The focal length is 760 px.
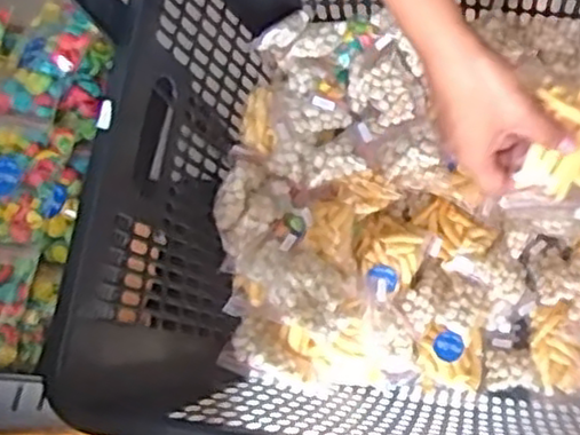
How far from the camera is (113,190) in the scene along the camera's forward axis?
0.559 meters

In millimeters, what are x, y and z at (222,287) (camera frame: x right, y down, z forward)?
(-56, 62, 689)

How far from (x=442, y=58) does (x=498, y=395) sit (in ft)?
1.242

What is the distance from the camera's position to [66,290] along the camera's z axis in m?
0.529

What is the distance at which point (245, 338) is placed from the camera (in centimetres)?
70.1

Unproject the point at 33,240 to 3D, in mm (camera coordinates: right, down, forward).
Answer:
(-167, 15, 550)

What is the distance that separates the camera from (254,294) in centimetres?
69.9

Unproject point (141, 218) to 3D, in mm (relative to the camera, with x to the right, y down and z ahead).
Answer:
(-109, 0, 605)

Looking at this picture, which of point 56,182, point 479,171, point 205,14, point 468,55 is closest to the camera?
point 468,55

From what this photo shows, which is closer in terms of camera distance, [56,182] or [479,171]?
[479,171]

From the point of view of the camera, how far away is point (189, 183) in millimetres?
643

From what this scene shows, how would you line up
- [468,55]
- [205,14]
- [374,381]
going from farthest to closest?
[374,381] > [205,14] > [468,55]

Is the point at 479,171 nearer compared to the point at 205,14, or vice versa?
the point at 479,171

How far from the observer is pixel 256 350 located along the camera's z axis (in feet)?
2.271

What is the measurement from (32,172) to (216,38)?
0.613 feet

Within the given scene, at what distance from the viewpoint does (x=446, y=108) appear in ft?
1.568

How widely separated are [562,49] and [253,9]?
28.7 cm

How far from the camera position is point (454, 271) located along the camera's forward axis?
733 millimetres

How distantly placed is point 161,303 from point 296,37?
0.263m

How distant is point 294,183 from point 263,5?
0.560 feet

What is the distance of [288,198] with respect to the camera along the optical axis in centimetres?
67.8

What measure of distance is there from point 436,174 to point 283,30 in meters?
0.186

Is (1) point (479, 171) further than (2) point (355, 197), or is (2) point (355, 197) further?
(2) point (355, 197)
